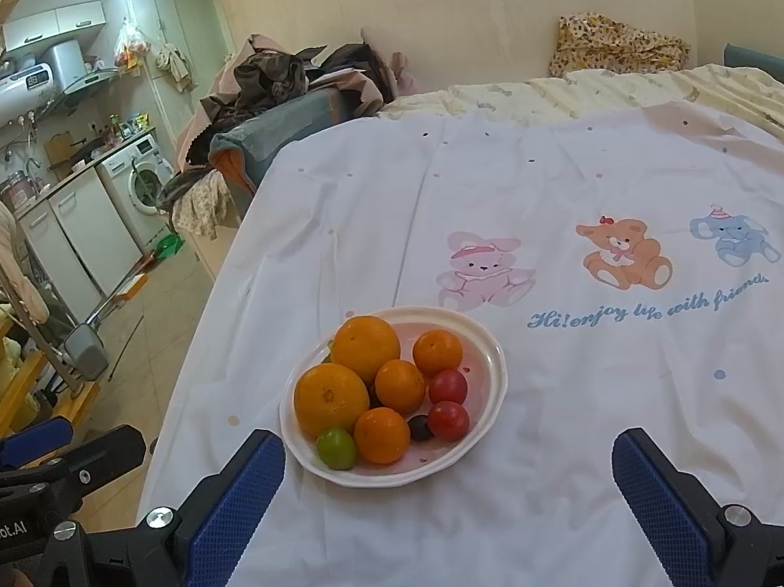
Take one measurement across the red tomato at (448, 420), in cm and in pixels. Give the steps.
Physical size: about 3.1 cm
Endpoints: (427, 420), (469, 420)
Size in the image = 469 - 427 = 42 px
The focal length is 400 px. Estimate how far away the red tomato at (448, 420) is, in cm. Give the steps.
Distance from the camera = focal length * physical size / size in the image = 400 * 3.1 / 42 = 29.5 cm
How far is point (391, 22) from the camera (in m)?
1.270
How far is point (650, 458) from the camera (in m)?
0.087
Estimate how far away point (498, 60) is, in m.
1.390
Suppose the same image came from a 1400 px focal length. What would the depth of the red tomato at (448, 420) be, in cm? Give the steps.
Distance from the camera = focal length * physical size / size in the image = 1400 * 3.1 / 42 = 103.3 cm
